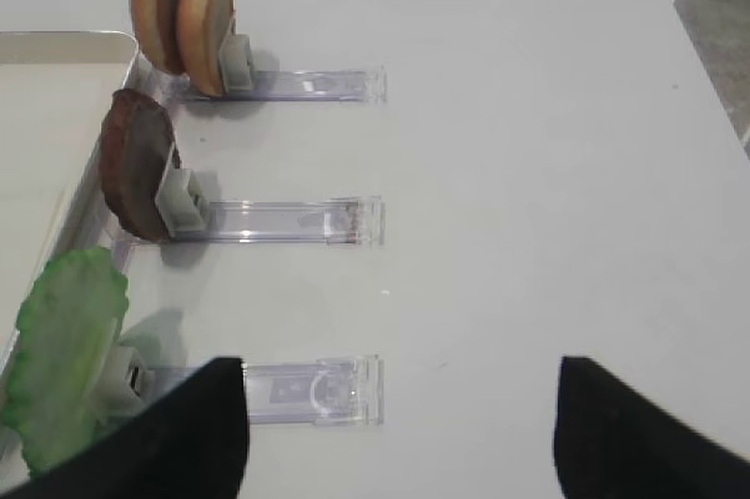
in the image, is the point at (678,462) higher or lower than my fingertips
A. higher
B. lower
B. lower
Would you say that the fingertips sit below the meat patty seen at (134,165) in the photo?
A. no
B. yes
B. yes
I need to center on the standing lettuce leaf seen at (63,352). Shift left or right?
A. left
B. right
A. left
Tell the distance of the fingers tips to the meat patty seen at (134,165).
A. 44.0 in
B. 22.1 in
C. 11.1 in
C. 11.1 in
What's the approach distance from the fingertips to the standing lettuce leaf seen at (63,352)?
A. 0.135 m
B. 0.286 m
A. 0.135 m
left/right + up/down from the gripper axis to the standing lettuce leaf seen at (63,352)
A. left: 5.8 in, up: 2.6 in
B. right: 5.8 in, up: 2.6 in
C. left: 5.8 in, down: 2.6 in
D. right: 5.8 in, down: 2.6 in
C. left: 5.8 in, down: 2.6 in
